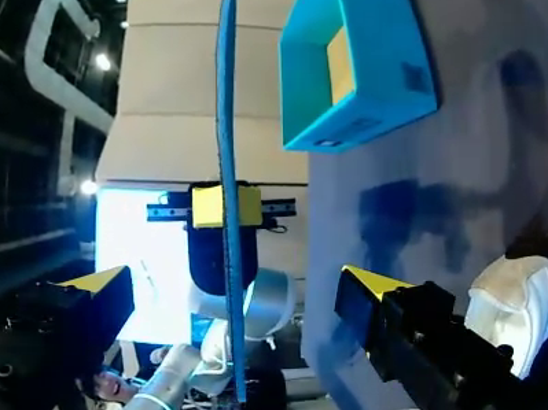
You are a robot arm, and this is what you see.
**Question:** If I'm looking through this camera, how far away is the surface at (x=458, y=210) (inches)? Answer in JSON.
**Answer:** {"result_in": 12.8}

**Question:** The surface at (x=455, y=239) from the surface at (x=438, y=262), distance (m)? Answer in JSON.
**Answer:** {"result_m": 0.046}

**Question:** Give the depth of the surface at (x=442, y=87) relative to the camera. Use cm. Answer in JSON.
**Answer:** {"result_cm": 33.0}

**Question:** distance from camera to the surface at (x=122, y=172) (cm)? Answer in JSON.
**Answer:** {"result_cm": 175.1}

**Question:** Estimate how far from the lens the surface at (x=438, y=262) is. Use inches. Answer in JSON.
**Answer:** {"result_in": 14.1}

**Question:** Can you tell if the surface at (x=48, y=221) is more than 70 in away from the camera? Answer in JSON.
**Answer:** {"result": true}

